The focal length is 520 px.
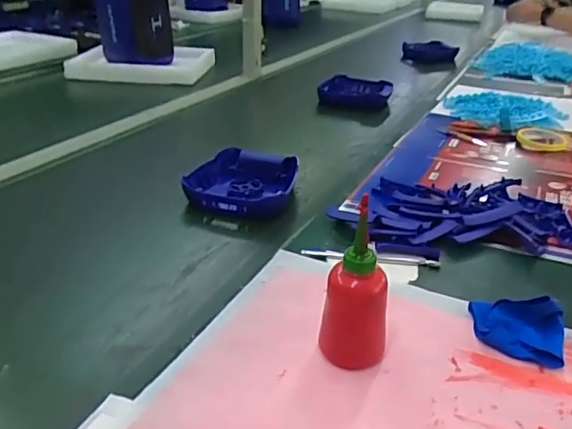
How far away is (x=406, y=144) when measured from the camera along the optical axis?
1.07m

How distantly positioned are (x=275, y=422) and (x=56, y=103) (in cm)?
126.6

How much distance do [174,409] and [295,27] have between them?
2.42 meters

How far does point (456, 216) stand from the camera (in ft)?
2.45

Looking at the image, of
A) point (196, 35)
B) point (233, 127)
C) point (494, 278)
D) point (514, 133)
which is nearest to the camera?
point (494, 278)

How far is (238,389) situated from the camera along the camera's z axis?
1.554ft

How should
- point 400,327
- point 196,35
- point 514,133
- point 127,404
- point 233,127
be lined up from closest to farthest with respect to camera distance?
point 127,404 → point 400,327 → point 514,133 → point 233,127 → point 196,35

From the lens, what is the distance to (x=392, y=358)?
0.51 meters

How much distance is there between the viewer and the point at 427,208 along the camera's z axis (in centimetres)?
76.9

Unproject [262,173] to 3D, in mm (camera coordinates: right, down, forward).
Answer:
(-40, -71, 888)

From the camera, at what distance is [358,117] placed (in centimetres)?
131.2

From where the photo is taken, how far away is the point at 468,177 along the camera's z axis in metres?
0.92

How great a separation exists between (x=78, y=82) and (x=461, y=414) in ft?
4.40

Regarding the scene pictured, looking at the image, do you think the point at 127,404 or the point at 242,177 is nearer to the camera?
the point at 127,404

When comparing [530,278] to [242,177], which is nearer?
[530,278]

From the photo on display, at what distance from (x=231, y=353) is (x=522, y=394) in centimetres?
28.0

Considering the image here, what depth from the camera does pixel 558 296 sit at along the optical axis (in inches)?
24.41

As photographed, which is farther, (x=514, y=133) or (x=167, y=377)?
(x=514, y=133)

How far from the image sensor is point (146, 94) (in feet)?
4.73

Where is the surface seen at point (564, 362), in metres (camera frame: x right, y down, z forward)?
(0.282, 0.150, 0.513)

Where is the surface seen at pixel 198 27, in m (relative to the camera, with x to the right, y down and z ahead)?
(-0.377, -0.806, 2.236)

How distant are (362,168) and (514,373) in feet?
2.09

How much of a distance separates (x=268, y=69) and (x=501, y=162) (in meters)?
0.80
